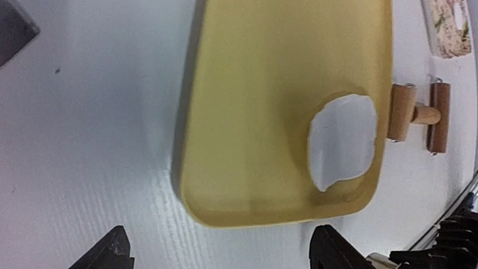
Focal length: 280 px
Question: How far is the fingertip position from the yellow board @ 280,58 (cm)? Round it. Say it as you would aloud.
Answer: sixteen centimetres

